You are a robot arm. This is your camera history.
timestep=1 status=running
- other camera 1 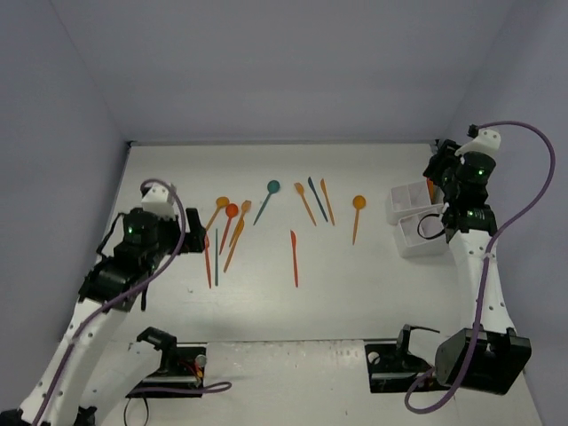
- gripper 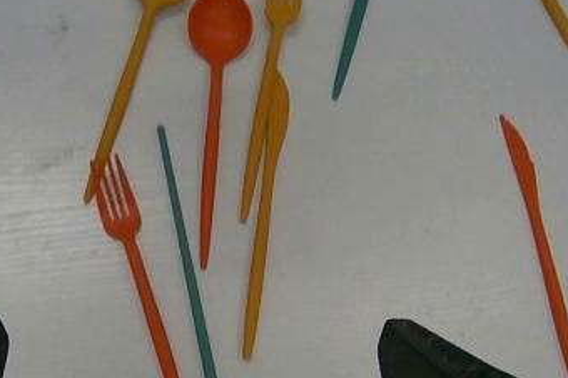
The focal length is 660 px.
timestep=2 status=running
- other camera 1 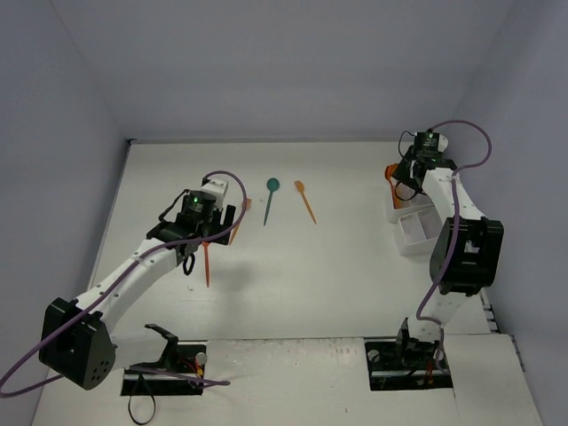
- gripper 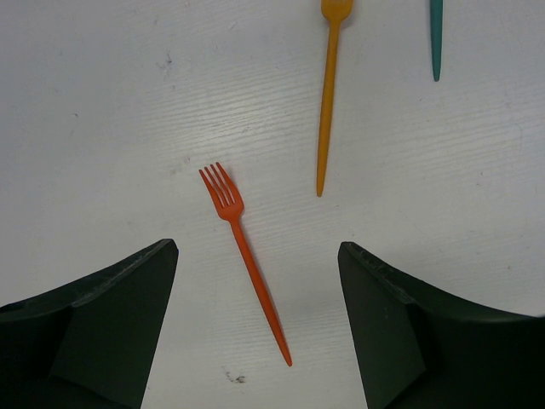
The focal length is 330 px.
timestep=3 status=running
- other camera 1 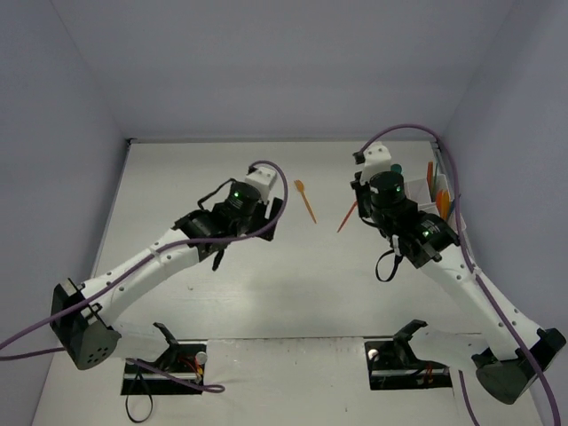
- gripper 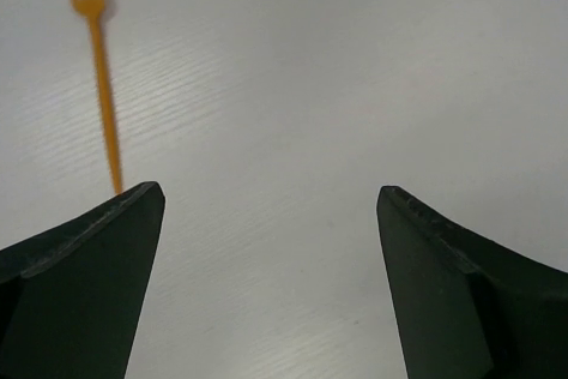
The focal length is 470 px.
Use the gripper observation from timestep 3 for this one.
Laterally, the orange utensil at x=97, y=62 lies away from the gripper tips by 13.0 cm left.
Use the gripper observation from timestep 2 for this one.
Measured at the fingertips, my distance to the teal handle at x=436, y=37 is 21.6 cm.
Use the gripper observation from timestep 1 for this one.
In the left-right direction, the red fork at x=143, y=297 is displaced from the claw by 3.7 cm left.
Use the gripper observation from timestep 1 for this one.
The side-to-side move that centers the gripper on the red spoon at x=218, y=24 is 0.6 cm right.
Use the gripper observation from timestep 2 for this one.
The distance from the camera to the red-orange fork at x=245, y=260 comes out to 27.0 cm.
